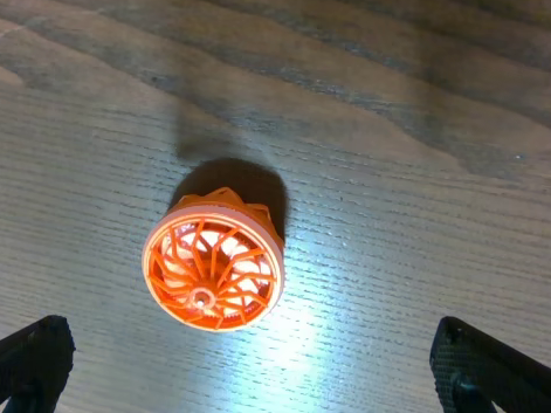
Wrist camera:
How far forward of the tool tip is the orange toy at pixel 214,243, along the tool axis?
To be level with the orange toy at pixel 214,243, the gripper must still advance 39mm.
